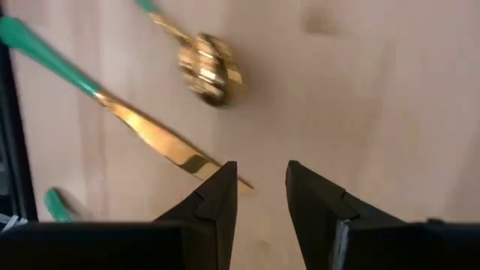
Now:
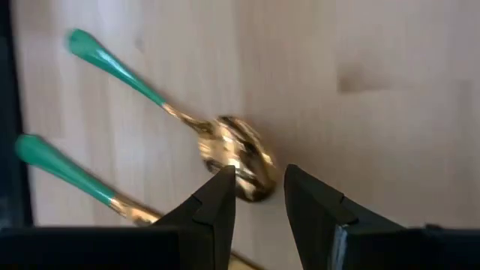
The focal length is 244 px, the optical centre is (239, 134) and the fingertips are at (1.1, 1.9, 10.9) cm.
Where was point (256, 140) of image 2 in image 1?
[230, 59]
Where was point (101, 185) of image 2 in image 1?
[86, 80]
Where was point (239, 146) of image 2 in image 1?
[213, 61]
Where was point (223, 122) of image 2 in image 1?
[203, 38]
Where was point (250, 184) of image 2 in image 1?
[219, 90]
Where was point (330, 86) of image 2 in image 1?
[296, 25]
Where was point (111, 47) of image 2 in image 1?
out of view
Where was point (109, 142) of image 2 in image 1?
[96, 40]
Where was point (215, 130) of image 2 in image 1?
[194, 44]
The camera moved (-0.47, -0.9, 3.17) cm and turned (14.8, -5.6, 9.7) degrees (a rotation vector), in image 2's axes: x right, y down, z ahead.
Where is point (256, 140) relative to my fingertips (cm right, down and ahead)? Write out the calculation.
Match in image 1: (230, 59)
Lens distortion: small
Without the rotation = (230, 59) rotated by (-14.8, 5.6, -9.7) degrees = (247, 125)
Parallax in y = 125 - 140 = -15 px
Pixels from centre = 125 - 134 = -9 px
Depth = (focal length × move down - pixels from centre × move ahead) / parallax = (244 × (-0.9) - (-9) × 3.17) / (-15) = (-219.6 - (-28.53)) / (-15) = -191.07 / (-15) = 12.7 cm
Right of the camera = (x - centre x) × depth / focal length = (256 - 239) × 12.7 / 244 = 0.9 cm
Down from the camera = (y - centre y) × depth / focal length = (140 - 134) × 12.7 / 244 = 0.3 cm
From the fingertips = (right, down, depth) - fingertips = (0.9, 0.3, 12.7) - (1.1, 1.9, 10.9) = (-0.2, -1.6, 1.8) cm
Between the fingers? no
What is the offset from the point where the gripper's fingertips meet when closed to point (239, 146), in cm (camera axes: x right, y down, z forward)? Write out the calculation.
Match in image 1: (213, 61)
Lens distortion: small
Without the rotation = (213, 61) rotated by (-14.8, 5.6, -9.7) degrees = (231, 129)
Parallax in y = 129 - 146 = -17 px
Pixels from centre = 129 - 134 = -5 px
Depth = (focal length × move down - pixels from centre × move ahead) / parallax = (244 × (-0.9) - (-5) × 3.17) / (-17) = (-219.6 - (-15.85)) / (-17) = -203.75 / (-17) = 12.0 cm
Right of the camera = (x - centre x) × depth / focal length = (239 - 239) × 12.0 / 244 = 0.0 cm
Down from the camera = (y - centre y) × depth / focal length = (146 - 134) × 12.0 / 244 = 0.6 cm
From the fingertips = (right, down, depth) - fingertips = (0.0, 0.6, 12.0) - (1.1, 1.9, 10.9) = (-1.1, -1.3, 1.1) cm
Between the fingers? maybe
